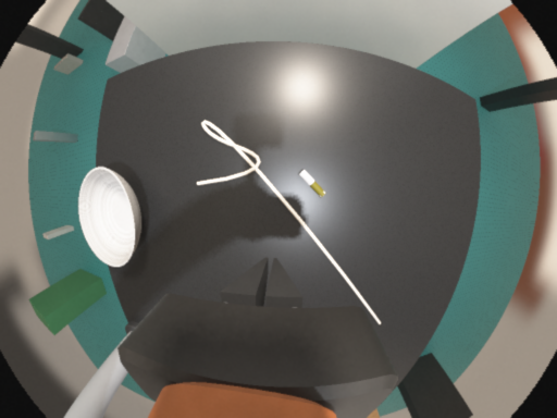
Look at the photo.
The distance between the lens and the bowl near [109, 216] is 10.9 inches.
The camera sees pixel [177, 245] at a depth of 11.3 inches.
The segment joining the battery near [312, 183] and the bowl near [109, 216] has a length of 14.9 inches.
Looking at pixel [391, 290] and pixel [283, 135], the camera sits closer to pixel [283, 135].
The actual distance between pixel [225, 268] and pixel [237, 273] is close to 0.8 inches.
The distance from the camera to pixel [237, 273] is 11.5 inches.
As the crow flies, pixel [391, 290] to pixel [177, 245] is 15.1 inches.
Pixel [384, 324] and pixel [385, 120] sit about 15.2 inches from each other.
